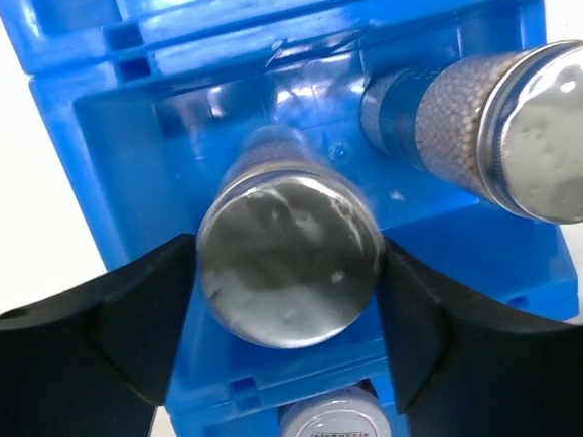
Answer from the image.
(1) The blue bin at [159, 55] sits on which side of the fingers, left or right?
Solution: left
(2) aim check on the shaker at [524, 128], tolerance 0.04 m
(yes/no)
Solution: no
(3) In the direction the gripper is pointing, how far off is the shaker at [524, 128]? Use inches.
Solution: 0.4 in
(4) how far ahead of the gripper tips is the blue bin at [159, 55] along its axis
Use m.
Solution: 0.047 m
